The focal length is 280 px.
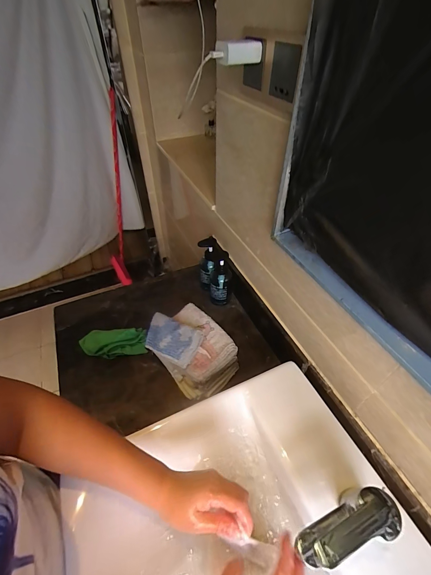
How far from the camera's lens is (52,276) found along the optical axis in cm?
180.7

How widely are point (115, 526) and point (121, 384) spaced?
0.918 feet

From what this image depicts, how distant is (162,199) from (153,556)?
1379mm

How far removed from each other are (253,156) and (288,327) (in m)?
0.369

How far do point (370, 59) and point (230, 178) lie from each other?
433 mm

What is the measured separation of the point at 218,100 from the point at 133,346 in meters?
0.618

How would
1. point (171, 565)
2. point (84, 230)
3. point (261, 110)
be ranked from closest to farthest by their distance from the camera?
point (171, 565) → point (261, 110) → point (84, 230)

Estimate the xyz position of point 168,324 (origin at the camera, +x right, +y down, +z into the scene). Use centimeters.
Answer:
(-10.6, 8.4, 62.1)

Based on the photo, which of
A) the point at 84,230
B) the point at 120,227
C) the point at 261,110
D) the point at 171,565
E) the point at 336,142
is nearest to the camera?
the point at 336,142

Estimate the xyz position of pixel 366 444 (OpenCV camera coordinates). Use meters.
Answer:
(0.258, 0.269, 0.470)

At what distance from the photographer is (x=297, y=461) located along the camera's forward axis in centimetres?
43.0

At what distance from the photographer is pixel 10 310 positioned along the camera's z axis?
1700 millimetres

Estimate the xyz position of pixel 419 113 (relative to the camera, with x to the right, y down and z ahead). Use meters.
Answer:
(0.199, -0.169, 0.267)

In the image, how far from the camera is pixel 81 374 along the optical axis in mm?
655

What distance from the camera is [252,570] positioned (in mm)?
369

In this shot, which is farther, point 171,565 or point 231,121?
point 231,121

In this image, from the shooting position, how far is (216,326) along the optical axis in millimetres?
637

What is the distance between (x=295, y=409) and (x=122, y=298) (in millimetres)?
575

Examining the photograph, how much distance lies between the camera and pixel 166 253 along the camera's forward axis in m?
1.760

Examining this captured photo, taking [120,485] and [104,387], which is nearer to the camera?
[120,485]

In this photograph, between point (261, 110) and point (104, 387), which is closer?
point (261, 110)

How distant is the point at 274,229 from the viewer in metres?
0.491

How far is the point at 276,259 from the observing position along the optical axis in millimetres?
571
